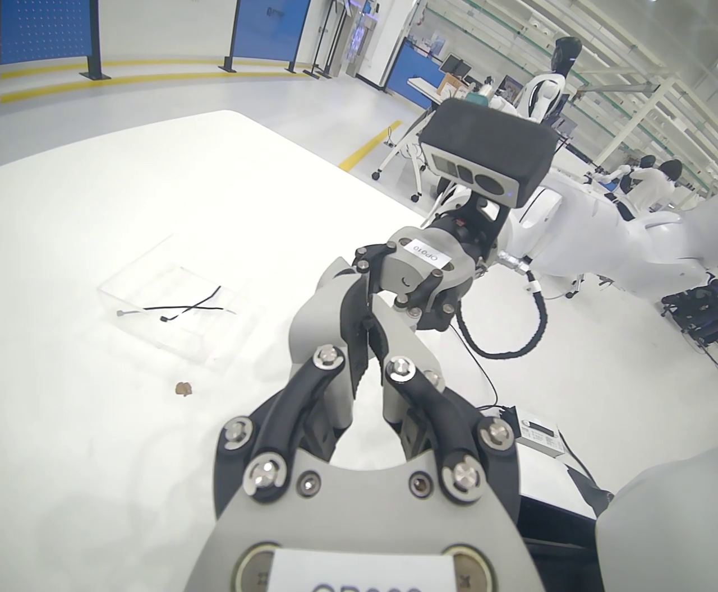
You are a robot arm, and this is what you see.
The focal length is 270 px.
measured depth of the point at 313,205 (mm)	487
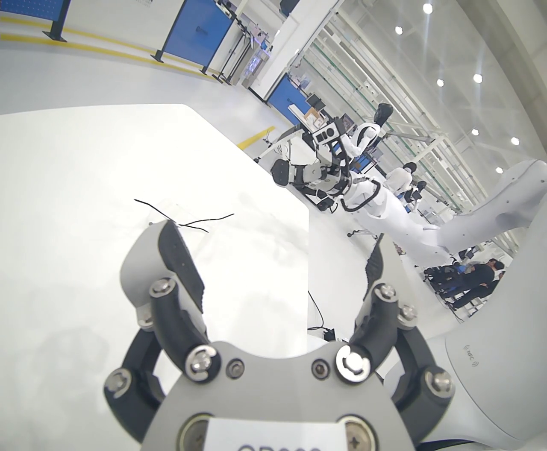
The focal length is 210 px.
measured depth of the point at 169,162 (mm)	441
